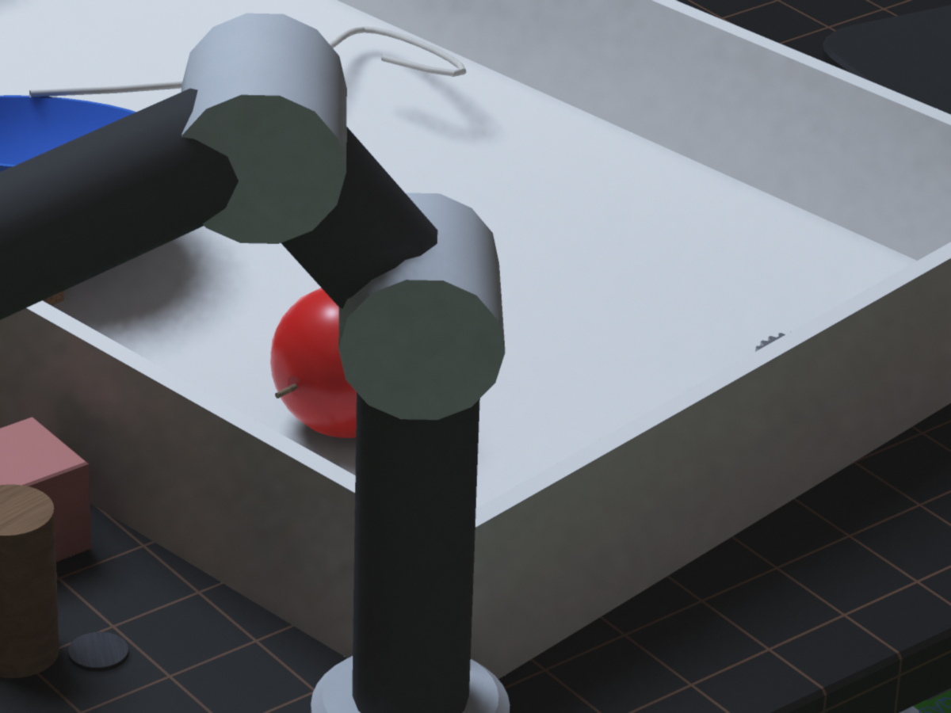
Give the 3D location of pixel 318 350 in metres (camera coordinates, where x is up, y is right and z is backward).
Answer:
(0.002, -0.062, -1.376)

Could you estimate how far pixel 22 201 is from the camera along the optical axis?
3.419ft

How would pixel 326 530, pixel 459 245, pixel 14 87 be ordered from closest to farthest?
pixel 459 245 → pixel 326 530 → pixel 14 87

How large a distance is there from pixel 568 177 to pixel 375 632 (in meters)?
0.474

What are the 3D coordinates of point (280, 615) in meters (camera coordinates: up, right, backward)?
(-0.098, -0.073, -1.309)

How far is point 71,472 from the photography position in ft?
4.331

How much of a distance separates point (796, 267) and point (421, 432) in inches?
17.65

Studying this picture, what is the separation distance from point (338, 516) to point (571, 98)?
46.1cm

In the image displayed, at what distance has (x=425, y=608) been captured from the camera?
1.169m

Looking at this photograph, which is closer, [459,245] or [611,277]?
[459,245]

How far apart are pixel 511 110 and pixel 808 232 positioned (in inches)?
6.91

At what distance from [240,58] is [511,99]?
607 mm

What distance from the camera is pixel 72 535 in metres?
1.335

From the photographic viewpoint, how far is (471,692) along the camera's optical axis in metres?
1.215

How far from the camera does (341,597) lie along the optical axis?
1.278m

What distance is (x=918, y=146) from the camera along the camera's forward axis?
1529 mm

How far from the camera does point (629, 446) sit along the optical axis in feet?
4.220

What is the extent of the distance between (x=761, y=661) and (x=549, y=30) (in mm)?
464

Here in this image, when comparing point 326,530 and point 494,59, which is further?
point 494,59

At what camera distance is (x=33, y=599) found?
1.258 meters

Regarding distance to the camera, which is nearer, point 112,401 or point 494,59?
point 112,401

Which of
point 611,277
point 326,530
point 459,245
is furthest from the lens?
point 611,277

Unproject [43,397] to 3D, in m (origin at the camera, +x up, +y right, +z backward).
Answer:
(-0.016, -0.170, -1.368)
